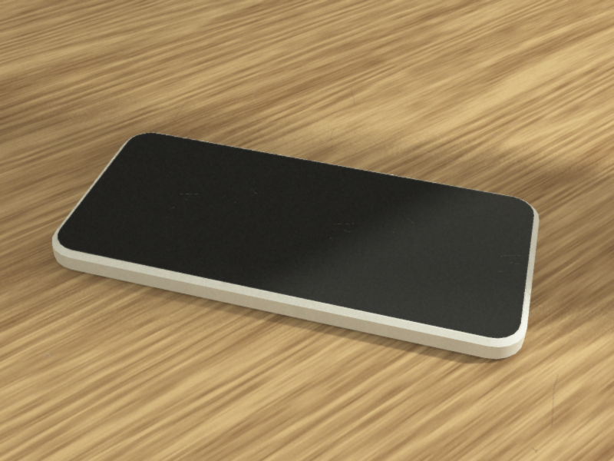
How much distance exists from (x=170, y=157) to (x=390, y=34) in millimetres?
145

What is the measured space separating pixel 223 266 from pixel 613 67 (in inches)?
8.64

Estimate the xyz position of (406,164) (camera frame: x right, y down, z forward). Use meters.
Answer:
(0.037, -0.025, 0.334)

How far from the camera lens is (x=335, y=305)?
26.4cm

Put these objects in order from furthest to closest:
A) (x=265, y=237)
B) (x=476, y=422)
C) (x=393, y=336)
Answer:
(x=265, y=237) > (x=393, y=336) > (x=476, y=422)

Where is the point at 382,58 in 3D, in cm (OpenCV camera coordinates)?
(3.4, -7.7, 39.7)

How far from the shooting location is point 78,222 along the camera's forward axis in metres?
0.290

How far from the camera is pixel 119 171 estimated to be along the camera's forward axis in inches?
12.29

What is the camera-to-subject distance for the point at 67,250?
28.0 centimetres

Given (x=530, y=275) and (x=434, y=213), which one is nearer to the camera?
(x=530, y=275)

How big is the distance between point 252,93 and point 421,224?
0.113 metres

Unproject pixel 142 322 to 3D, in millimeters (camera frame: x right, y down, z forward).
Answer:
(-50, 28, 267)

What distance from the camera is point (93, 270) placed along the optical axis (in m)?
0.280

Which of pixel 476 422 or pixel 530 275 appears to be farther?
pixel 530 275

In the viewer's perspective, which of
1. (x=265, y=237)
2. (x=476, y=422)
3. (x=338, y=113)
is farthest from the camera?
(x=338, y=113)

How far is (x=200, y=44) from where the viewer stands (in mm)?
402

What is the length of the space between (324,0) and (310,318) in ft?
0.735

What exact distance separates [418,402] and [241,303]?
62 mm

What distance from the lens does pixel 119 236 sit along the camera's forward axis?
0.285 m

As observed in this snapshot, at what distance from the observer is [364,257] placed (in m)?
0.280

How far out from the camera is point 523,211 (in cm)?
30.0

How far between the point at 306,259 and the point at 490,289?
5.8 centimetres
